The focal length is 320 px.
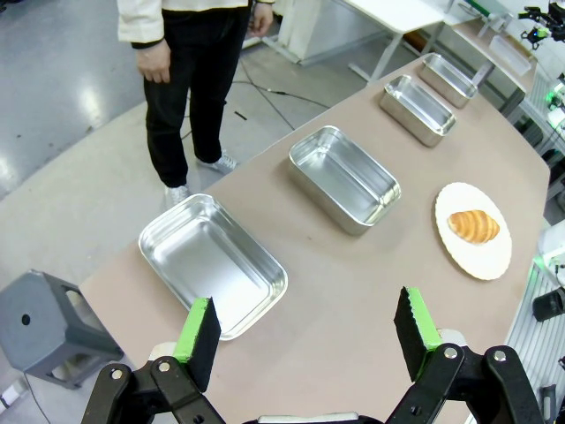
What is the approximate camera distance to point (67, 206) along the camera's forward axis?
1342mm

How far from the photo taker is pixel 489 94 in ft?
8.294

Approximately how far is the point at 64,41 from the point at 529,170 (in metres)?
2.985

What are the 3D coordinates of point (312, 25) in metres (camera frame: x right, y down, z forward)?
(0.203, -1.275, 1.865)

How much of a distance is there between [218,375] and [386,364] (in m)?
0.249

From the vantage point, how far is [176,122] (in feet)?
3.463

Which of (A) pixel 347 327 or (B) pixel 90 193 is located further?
(B) pixel 90 193

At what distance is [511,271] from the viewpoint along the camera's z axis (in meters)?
0.578

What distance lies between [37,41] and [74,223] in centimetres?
188.1

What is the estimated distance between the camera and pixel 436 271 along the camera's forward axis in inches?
20.92

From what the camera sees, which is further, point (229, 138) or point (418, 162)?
point (229, 138)

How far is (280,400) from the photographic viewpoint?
1.259 feet

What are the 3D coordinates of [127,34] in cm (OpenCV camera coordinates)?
(-35.9, -42.4, 59.7)

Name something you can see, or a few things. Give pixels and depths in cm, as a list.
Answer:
- golden-brown croissant (474,225): 56.1 cm
- grey stool (44,322): 71.1 cm

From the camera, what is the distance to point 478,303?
52.1 cm

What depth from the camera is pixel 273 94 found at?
1926 mm

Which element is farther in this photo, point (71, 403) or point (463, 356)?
point (71, 403)

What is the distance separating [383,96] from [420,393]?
2.353ft
